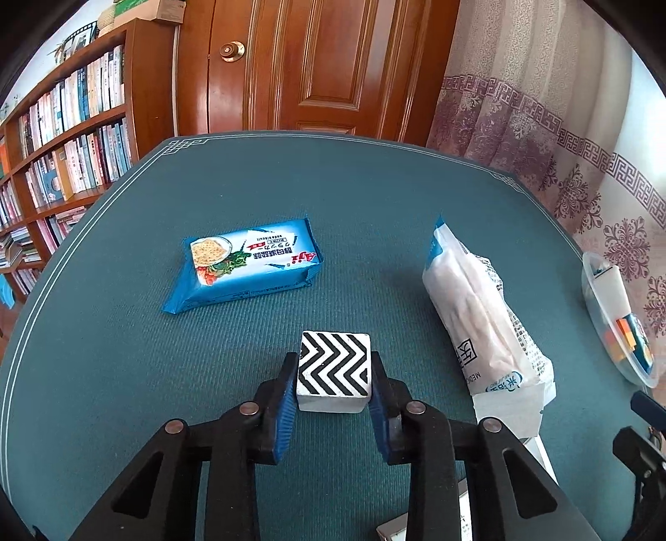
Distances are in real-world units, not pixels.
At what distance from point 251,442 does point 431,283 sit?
128 mm

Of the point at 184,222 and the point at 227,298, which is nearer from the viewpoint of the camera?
the point at 227,298

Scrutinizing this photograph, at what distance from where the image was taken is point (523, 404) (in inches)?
3.64

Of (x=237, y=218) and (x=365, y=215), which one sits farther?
(x=365, y=215)

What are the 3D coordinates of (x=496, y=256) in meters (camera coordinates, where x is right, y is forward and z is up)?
(0.167, 0.227, 0.037)

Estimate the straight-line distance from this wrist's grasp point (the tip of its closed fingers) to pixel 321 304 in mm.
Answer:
42

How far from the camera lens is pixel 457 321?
13.1 cm

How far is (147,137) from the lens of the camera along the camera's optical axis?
470 millimetres

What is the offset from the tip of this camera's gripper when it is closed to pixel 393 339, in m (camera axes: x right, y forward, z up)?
(0.036, 0.021, 0.006)

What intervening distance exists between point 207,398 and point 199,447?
56mm

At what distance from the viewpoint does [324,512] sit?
8.4 centimetres

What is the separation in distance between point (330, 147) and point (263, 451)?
389mm

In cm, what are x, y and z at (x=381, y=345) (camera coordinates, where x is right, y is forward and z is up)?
(2.7, 14.8, -3.1)

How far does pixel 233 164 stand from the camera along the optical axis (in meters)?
0.281

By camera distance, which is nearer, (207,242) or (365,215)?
(207,242)

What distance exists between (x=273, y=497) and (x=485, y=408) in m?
0.120

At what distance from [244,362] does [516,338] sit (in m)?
0.147

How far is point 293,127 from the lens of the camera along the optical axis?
2.204ft

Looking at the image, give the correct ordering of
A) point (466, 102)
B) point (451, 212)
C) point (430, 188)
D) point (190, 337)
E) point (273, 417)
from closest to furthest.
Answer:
point (273, 417)
point (190, 337)
point (451, 212)
point (430, 188)
point (466, 102)

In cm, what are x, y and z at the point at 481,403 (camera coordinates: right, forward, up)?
(8.3, 11.8, -6.3)

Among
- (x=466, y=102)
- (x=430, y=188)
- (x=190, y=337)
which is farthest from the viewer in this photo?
(x=466, y=102)

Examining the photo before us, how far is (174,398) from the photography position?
107mm

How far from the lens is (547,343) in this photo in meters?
0.161

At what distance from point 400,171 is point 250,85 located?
606mm

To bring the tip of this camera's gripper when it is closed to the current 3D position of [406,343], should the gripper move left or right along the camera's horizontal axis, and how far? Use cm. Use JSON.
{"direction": "right", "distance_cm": 4.4}

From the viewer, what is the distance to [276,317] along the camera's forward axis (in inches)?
5.92

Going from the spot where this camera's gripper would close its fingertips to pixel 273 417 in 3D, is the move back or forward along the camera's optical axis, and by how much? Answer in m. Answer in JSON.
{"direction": "back", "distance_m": 0.056}
